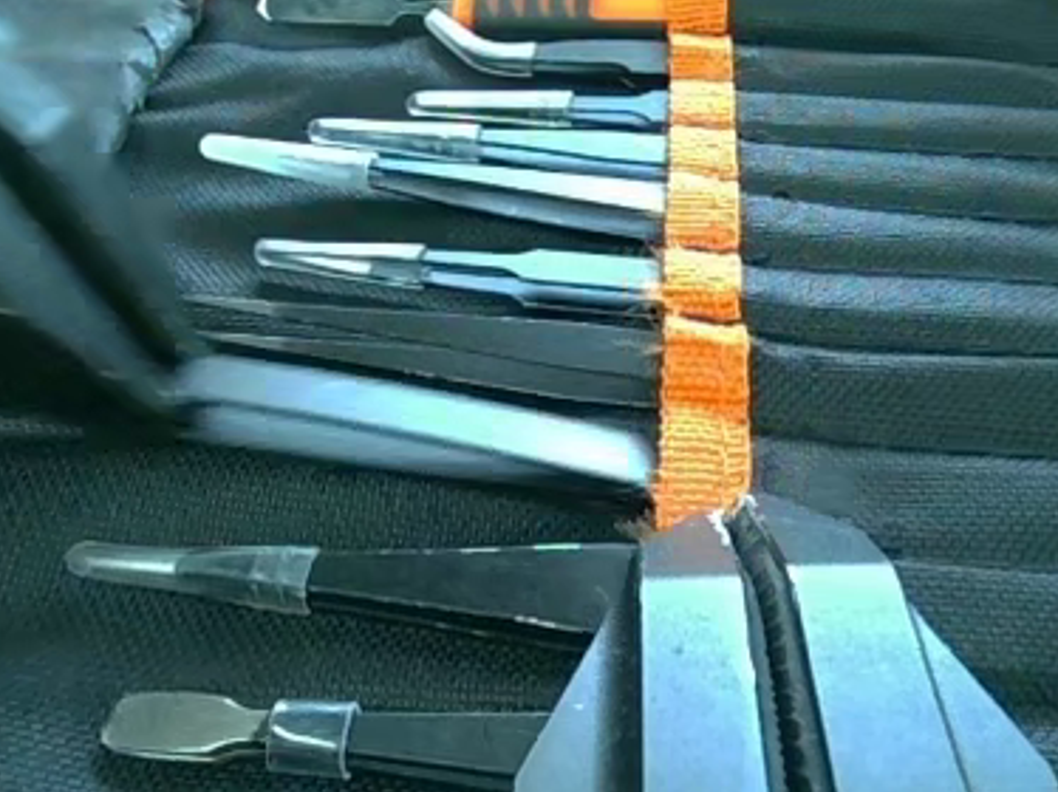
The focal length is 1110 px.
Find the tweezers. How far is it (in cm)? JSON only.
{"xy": [544, 278], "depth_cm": 14.1}
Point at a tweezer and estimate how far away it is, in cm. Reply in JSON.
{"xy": [618, 207], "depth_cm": 15.0}
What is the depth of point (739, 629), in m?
0.073
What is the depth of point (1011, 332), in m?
0.135
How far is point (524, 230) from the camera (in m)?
0.150
